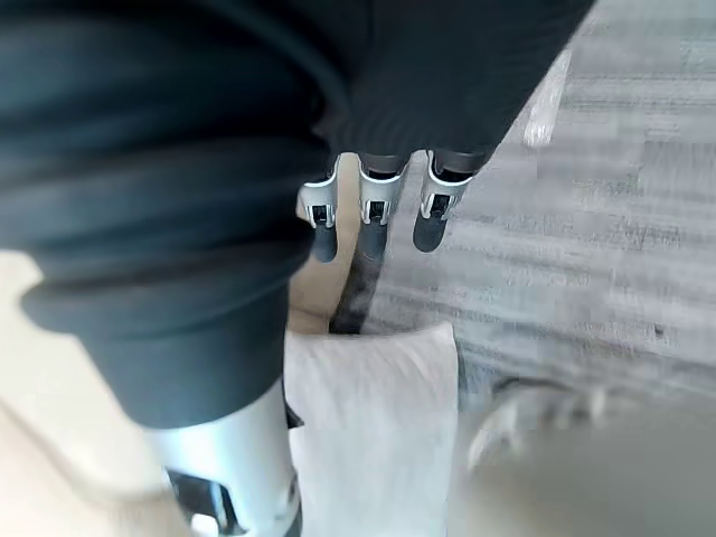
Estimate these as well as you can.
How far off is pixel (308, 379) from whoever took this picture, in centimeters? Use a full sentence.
Pixel (308, 379) lies at roughly 41.4 cm from the camera.
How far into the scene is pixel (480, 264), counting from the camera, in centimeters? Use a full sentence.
Seen from the camera, pixel (480, 264) lies at a depth of 56.9 cm.
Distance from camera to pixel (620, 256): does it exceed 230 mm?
yes
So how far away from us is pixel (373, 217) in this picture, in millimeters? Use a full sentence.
From the lens, pixel (373, 217) is about 166 mm away.
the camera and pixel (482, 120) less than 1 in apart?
no
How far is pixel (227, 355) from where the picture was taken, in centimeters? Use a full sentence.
Pixel (227, 355) has a depth from the camera of 5.6 cm.
